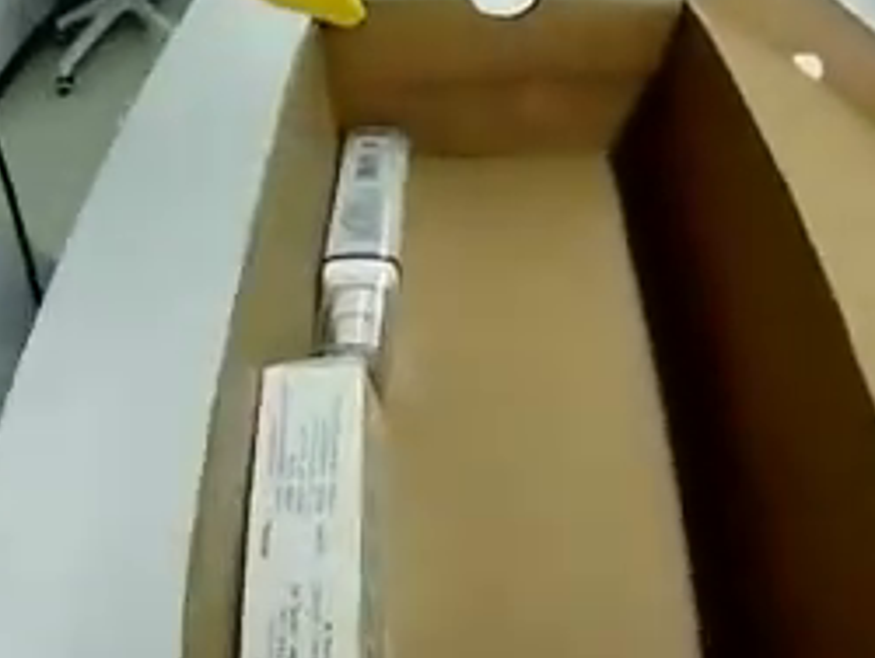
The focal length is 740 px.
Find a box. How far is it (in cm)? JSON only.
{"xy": [313, 554], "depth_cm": 16.6}
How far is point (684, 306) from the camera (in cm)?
27.3
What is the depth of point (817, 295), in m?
0.182
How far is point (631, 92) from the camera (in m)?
0.299
